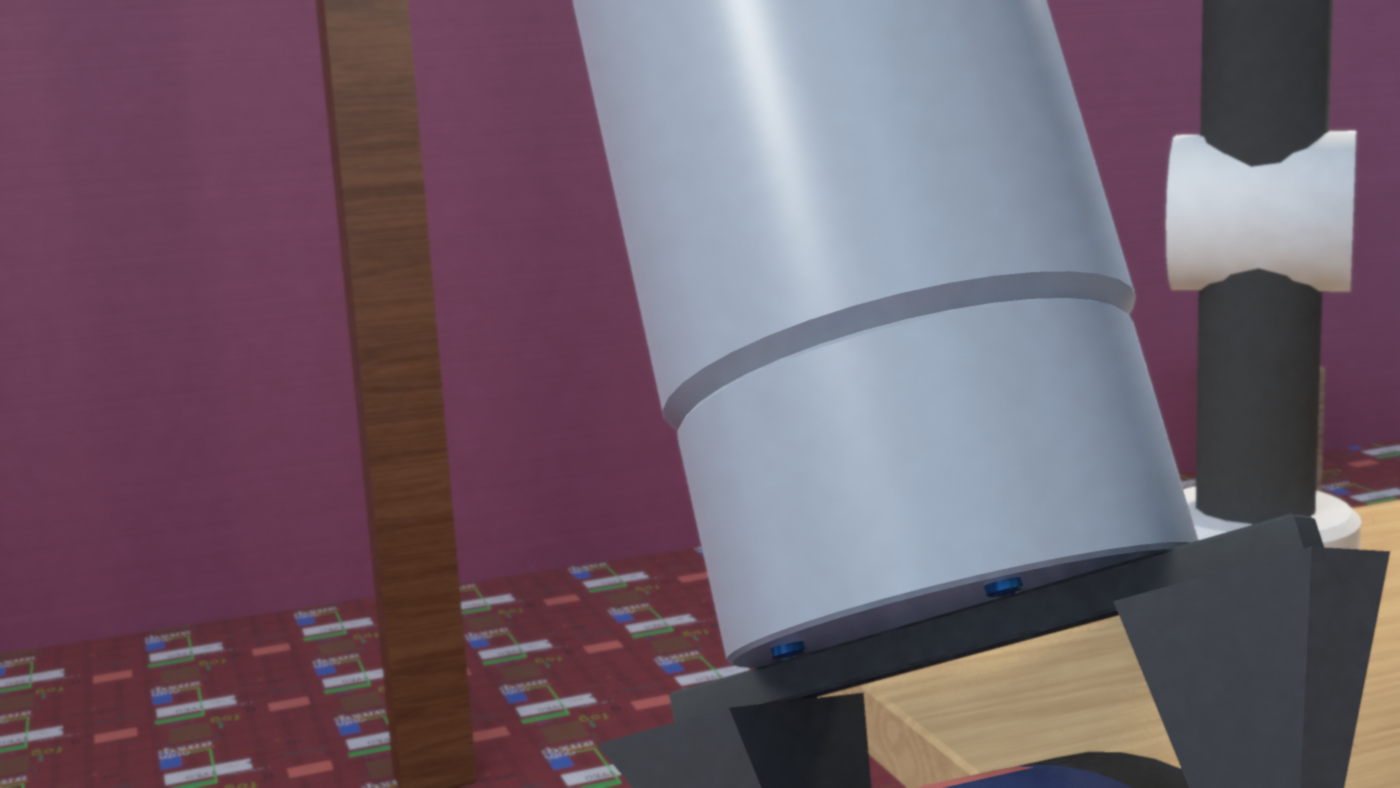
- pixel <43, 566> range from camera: 2.93 m
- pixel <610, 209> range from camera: 3.14 m
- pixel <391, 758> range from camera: 2.36 m
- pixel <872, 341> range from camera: 0.22 m
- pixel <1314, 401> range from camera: 0.70 m
